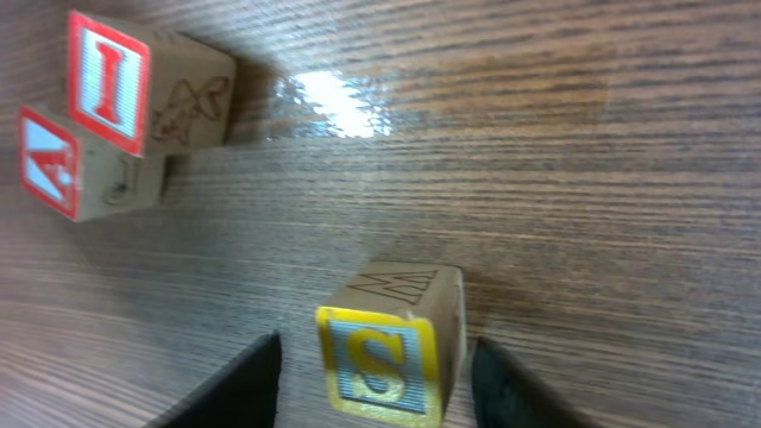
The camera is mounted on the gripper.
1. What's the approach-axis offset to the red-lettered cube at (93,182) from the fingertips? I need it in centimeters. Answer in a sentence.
The forward offset of the red-lettered cube at (93,182) from the gripper's fingertips along the gripper's pointing direction is 4.0 cm.
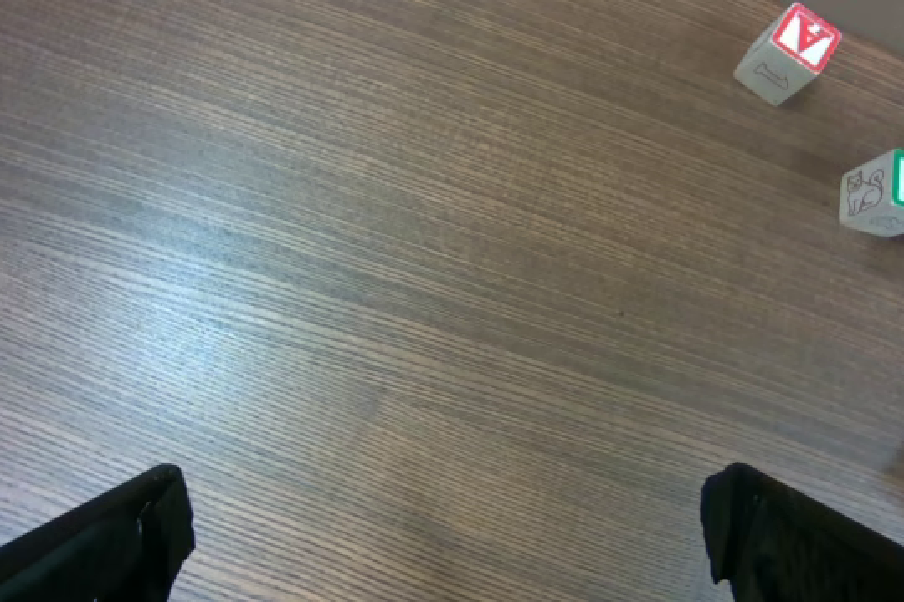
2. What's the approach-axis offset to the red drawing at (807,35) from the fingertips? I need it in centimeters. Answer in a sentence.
The forward offset of the red drawing at (807,35) from the gripper's fingertips along the gripper's pointing direction is 22.6 cm.
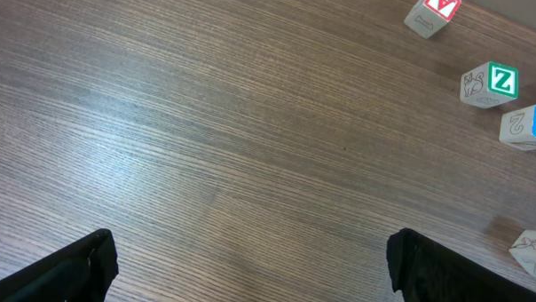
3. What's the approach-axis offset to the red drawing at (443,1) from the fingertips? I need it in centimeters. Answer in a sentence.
The forward offset of the red drawing at (443,1) from the gripper's fingertips along the gripper's pointing direction is 22.6 cm.
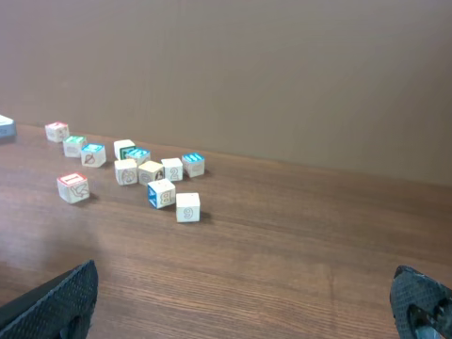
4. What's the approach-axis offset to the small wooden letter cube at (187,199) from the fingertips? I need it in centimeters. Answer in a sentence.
The forward offset of the small wooden letter cube at (187,199) from the gripper's fingertips along the gripper's pointing direction is 29.0 cm.
